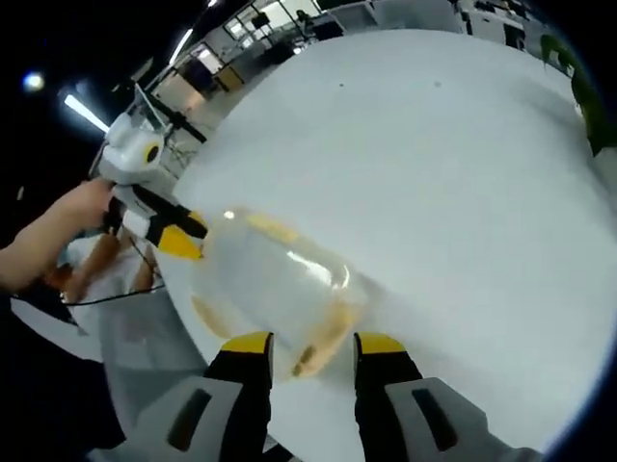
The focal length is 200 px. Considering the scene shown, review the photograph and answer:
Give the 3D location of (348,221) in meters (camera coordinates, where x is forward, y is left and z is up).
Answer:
(0.231, -0.041, 0.017)

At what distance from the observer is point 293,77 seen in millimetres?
518

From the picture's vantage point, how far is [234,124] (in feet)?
1.777

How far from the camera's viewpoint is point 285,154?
336 mm

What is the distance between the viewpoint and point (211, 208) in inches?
15.20

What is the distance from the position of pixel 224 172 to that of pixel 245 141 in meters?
0.093

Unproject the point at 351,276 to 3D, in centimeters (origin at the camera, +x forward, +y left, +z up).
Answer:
(20.5, -4.0, -4.1)

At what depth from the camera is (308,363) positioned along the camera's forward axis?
12.3cm

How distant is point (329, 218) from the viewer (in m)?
0.244

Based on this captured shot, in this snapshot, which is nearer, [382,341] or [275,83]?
[382,341]

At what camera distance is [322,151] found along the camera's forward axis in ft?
0.974

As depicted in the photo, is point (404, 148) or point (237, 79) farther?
point (237, 79)

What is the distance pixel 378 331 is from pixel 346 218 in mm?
130

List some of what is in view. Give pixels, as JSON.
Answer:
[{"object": "yellow latch", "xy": [323, 339]}, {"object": "container", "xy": [280, 274]}]

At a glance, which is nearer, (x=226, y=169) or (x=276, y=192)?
(x=276, y=192)

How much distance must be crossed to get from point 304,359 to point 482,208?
223mm

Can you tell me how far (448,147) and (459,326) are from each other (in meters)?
0.211

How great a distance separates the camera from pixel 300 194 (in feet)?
0.923
